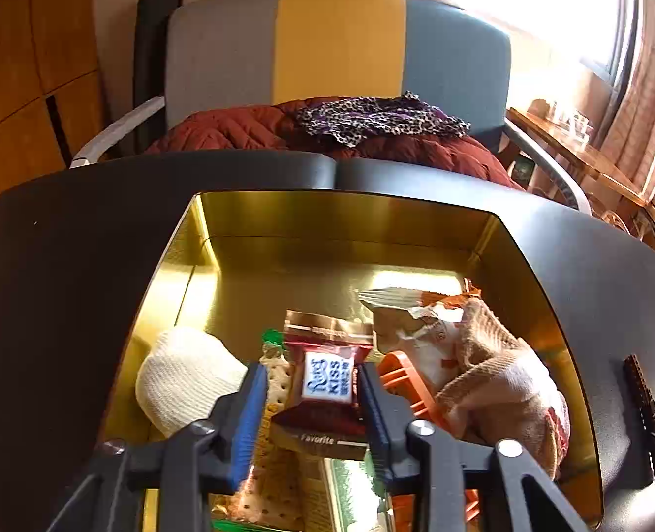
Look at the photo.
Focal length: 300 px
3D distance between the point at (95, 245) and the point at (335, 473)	33.5 cm
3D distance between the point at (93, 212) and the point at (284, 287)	30.6 cm
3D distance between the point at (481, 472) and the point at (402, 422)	2.9 cm
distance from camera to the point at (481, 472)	6.0 cm
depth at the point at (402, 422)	7.8 cm
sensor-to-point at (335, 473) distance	9.8 cm
